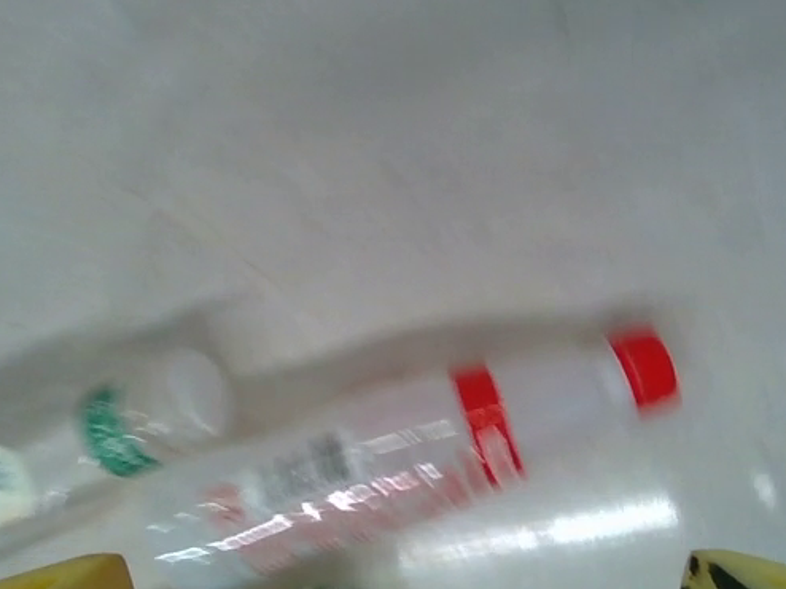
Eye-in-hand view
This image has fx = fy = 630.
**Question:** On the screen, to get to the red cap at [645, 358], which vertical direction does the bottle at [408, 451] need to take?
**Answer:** Up

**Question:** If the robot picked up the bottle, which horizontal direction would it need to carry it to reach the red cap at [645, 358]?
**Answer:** Right

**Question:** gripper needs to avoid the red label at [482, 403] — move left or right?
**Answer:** Left

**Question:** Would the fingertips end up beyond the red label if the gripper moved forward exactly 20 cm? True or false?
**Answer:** True

